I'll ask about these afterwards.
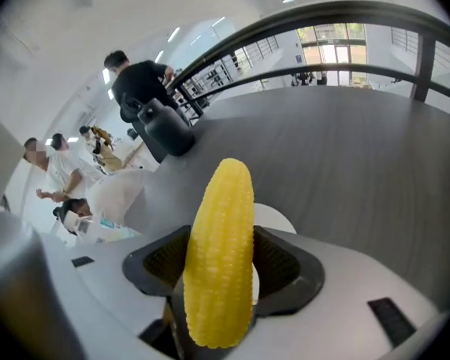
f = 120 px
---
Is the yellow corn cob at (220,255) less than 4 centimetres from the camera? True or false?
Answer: False.
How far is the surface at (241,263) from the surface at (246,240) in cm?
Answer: 1.9 centimetres.
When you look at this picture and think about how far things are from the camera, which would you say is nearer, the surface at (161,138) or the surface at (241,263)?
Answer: The surface at (241,263).
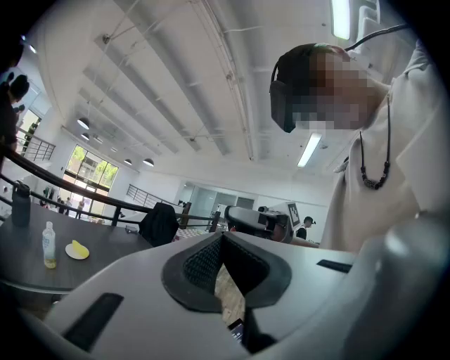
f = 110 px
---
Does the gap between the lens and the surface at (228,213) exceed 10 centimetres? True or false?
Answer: True.
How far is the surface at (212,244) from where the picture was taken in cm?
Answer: 8.7 centimetres.
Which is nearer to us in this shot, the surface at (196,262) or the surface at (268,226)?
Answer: The surface at (196,262).
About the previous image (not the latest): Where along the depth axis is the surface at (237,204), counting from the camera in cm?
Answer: 10.4 centimetres.
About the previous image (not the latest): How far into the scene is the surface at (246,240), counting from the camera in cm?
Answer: 9.7 centimetres.
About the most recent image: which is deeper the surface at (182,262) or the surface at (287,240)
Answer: The surface at (287,240).
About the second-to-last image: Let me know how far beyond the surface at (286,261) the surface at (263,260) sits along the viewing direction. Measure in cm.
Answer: 2.4 centimetres.
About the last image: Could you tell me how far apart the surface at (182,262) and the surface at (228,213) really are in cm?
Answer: 14.9 centimetres.
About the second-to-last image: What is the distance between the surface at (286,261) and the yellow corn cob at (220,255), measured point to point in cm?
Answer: 4.8 centimetres.
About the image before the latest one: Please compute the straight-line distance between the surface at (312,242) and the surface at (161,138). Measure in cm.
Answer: 47.4 centimetres.
